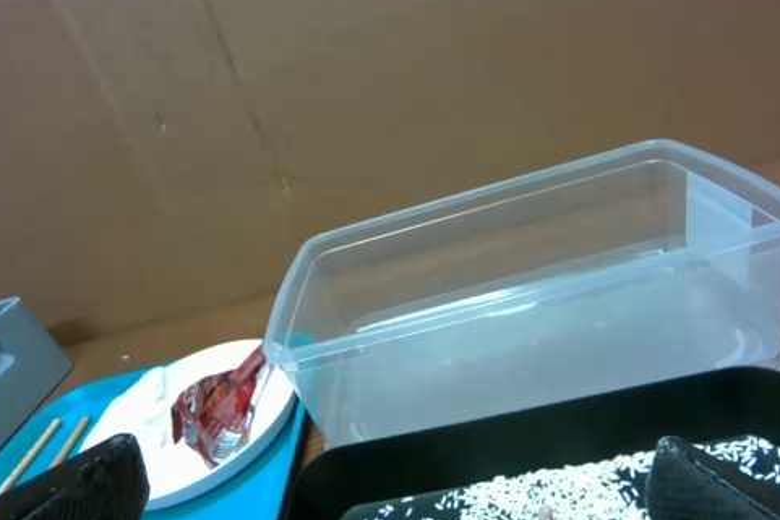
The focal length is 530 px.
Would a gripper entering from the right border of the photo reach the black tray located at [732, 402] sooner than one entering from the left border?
Yes.
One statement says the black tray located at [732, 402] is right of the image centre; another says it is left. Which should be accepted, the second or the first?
The first.
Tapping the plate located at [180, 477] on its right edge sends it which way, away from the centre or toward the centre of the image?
Away from the centre.
